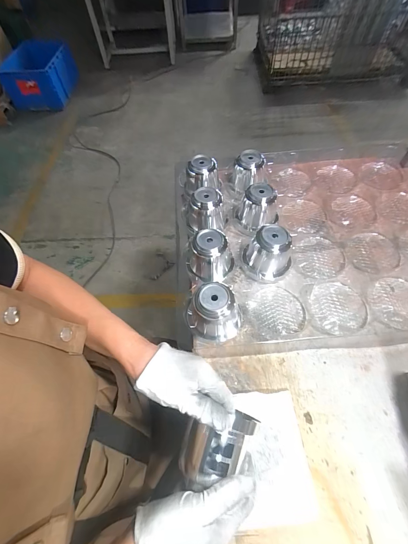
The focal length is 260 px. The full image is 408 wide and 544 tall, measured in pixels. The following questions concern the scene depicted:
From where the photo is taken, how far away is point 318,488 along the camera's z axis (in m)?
0.326

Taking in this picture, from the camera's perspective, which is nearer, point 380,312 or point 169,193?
point 380,312

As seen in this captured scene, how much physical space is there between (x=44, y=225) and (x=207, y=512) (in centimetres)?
186.4

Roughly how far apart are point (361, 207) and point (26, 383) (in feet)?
2.143

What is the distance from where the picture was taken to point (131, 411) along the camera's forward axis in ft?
1.285

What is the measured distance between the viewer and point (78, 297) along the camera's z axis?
0.341m

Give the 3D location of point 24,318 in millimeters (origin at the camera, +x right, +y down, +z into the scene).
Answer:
(-155, 40, 224)

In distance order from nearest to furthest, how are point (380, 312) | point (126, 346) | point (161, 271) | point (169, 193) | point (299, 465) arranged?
1. point (126, 346)
2. point (299, 465)
3. point (380, 312)
4. point (161, 271)
5. point (169, 193)

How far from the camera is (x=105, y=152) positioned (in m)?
2.038

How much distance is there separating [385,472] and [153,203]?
1.607 m

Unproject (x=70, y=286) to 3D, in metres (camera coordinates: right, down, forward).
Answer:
(-0.182, 0.020, 0.354)

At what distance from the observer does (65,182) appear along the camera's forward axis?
189.4cm

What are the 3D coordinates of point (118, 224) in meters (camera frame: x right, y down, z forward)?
(-0.531, -0.298, 1.610)

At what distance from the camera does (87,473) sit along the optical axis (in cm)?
30.3

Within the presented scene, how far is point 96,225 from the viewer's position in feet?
5.307

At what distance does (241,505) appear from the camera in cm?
26.2

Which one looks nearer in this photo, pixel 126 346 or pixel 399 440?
pixel 126 346

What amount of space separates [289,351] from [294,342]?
1.7 centimetres

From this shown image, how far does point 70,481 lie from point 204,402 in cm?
12.9

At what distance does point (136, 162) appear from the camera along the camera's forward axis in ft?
6.100

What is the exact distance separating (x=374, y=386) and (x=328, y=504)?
0.167 meters

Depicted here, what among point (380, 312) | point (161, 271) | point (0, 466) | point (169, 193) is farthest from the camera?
point (169, 193)

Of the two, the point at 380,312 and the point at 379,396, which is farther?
the point at 380,312
